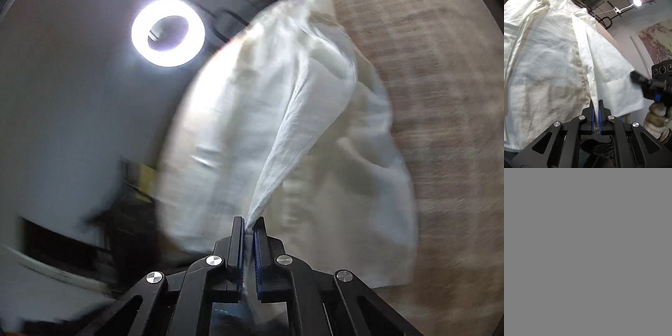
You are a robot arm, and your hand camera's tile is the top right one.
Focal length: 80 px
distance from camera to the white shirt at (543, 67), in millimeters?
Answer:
About 116 millimeters.
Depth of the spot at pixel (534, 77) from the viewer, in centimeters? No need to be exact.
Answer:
About 10 centimeters.
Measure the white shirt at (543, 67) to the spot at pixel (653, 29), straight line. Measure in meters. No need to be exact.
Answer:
About 1.51 meters.
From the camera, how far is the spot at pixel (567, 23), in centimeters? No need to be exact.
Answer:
About 19 centimeters.
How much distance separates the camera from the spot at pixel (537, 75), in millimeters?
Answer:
About 105 millimeters.
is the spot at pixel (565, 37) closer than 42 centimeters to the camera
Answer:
Yes.
